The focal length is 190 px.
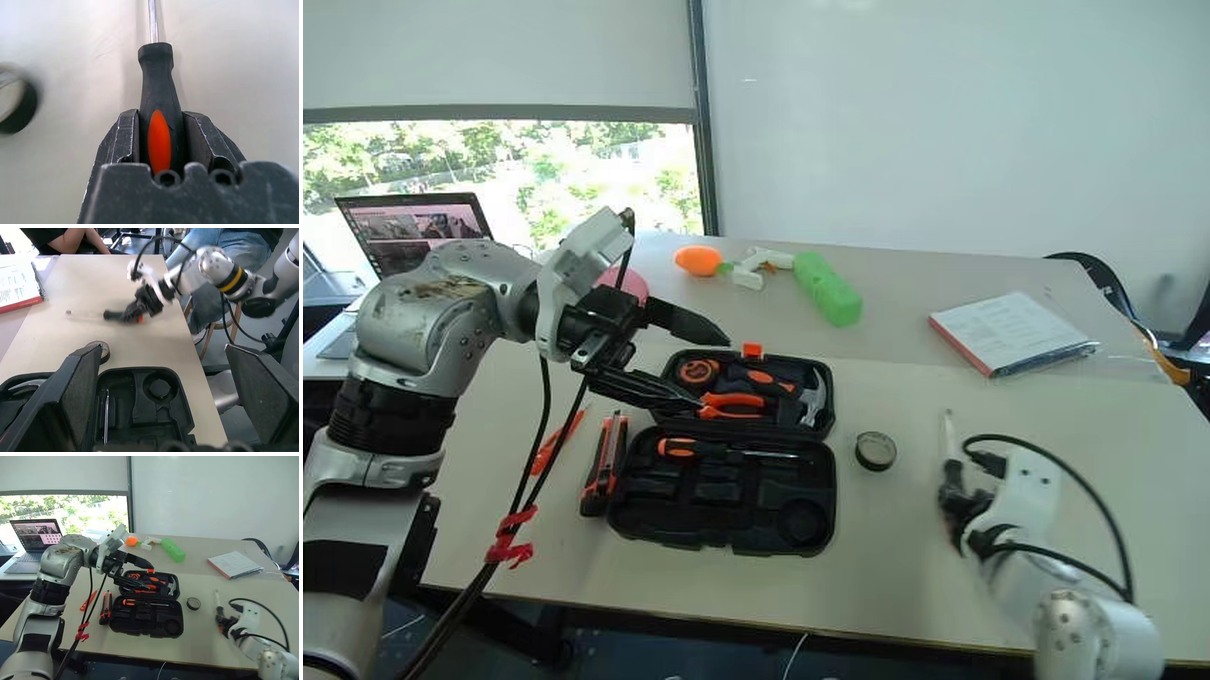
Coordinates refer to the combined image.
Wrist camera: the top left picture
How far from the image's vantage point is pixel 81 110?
4.47 inches

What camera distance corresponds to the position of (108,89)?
0.117 meters

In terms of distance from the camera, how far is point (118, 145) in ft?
0.210

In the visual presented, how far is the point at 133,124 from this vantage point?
7.5 centimetres

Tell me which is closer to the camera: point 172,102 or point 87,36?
point 172,102

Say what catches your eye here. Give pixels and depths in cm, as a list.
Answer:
- black-and-orange screwdriver (159, 117): 8.3 cm

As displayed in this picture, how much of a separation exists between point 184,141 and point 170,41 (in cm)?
7.1

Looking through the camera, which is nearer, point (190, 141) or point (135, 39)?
point (190, 141)

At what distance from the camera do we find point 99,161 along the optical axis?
2.41 inches

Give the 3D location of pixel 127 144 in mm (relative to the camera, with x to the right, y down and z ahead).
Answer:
(-6, 11, 64)

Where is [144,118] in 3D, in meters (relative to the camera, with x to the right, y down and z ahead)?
(-0.001, 0.003, 0.087)

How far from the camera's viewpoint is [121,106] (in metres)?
0.112

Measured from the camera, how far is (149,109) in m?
0.088

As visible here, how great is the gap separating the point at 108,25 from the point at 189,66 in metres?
0.068

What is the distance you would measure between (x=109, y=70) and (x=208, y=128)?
0.255 ft

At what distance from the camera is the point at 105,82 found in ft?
0.392

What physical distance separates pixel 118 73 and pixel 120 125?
0.056 meters
